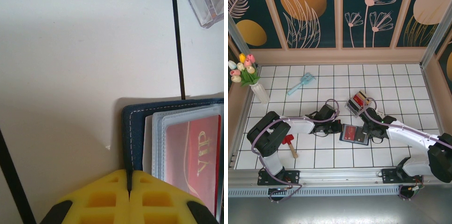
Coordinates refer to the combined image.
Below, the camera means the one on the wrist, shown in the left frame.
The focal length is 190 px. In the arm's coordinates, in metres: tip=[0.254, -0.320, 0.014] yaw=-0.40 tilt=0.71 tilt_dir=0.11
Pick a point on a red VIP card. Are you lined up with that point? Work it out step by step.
Red VIP card: at (191, 154)
Where the gripper would land, going straight down: (123, 176)
Offset right in the picture ≈ 0.040 m
Offset up in the picture ≈ 0.007 m
Picture right, in the arm's axes = (cos(yaw), sin(yaw)) = (cos(-0.40), sin(-0.40)) = (0.921, -0.389)
Picture up, in the arm's axes = (-sin(yaw), cos(yaw)) = (0.389, 0.921)
Move = offset right * picture right + offset up * picture up = 0.040 * (0.921, -0.389) + 0.007 * (0.389, 0.921) = (0.040, -0.009) m
Goal = tip + move = (0.254, -0.320) + (0.040, -0.009) = (0.294, -0.329) m
Length of the move = sqrt(0.040^2 + (-0.009)^2) = 0.041 m
Lined up (within 0.02 m)? 0.041 >= 0.02, so no
